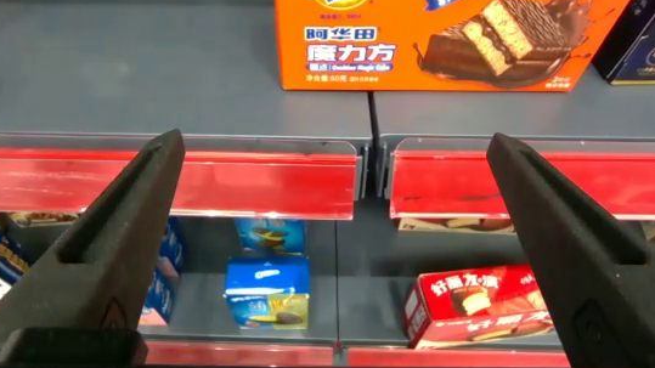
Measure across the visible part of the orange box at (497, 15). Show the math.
Actual size ~ 17.1 cm
Edges: (275, 15), (620, 15)
Apparent size = 620 - 275 = 345 px
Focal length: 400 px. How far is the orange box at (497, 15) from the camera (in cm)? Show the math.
Distance from the camera = focal length * actual size / apparent size = 400 * 17.1 / 345 = 19.8 cm
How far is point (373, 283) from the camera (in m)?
0.58
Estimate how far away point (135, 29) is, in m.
0.28
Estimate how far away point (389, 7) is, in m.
0.20
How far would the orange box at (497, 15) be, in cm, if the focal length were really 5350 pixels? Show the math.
Distance from the camera = focal length * actual size / apparent size = 5350 * 17.1 / 345 = 265.2 cm
